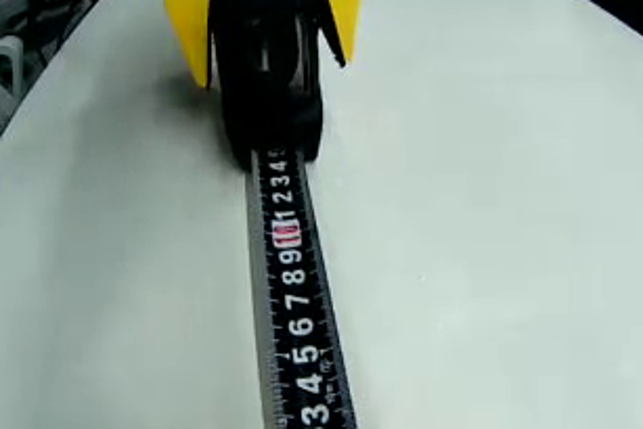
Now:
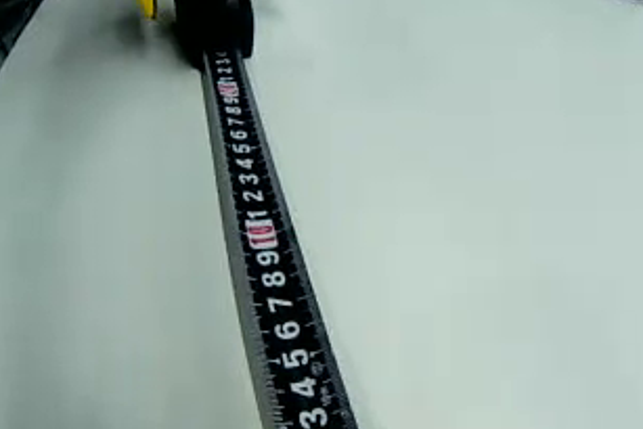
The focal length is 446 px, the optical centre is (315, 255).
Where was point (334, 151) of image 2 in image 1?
[416, 333]
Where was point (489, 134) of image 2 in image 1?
[600, 311]
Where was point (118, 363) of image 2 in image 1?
out of view
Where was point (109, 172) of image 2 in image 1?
[122, 317]
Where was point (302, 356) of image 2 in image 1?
moved
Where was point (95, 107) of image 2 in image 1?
[111, 205]
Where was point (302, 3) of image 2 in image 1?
[376, 80]
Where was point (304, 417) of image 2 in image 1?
moved
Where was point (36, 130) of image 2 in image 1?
[39, 223]
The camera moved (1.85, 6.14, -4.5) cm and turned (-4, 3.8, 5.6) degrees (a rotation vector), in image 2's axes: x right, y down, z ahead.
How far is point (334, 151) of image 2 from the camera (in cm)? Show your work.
Same point in image 1: (416, 333)
Lens distortion: small
Without the rotation = (416, 333) rotated by (4, -3.8, -5.6) degrees = (390, 292)
Shift in y = 292 - 151 = 141 px
Pixels from centre = 292 - 255 = 37 px
Depth = (focal length * move down - pixels from centre * move ahead) / shift = (446 * 6.14 - 37 * (-4.5)) / 141 = (2738.44 - (-166.5)) / 141 = 2904.94 / 141 = 20.6 cm
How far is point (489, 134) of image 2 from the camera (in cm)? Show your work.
Same point in image 1: (600, 311)
Lens distortion: too large to triangulate
Depth ~ 20.6 cm
